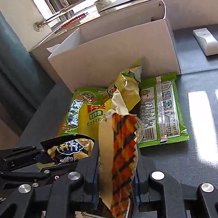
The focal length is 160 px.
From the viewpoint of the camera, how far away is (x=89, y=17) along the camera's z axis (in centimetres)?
64.2

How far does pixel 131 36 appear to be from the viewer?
0.267 m

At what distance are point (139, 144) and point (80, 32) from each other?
433 mm

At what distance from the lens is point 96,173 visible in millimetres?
84

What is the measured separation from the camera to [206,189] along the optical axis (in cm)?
6.2

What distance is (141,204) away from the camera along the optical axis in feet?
0.217

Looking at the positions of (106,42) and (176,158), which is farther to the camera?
(106,42)

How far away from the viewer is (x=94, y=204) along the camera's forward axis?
68 mm

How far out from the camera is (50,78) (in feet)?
2.796

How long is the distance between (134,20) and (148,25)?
0.699 ft

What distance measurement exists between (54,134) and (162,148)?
0.234 metres

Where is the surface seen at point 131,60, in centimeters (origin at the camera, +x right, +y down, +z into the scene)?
(4.4, -9.5, 30.6)

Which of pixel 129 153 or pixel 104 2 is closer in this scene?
pixel 129 153

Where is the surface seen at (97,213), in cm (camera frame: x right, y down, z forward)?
(-1.6, 13.2, 17.4)

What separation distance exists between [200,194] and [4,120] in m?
1.150

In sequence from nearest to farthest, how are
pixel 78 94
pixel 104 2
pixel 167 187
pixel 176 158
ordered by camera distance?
pixel 167 187, pixel 176 158, pixel 78 94, pixel 104 2

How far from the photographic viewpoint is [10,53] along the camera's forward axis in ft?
2.084
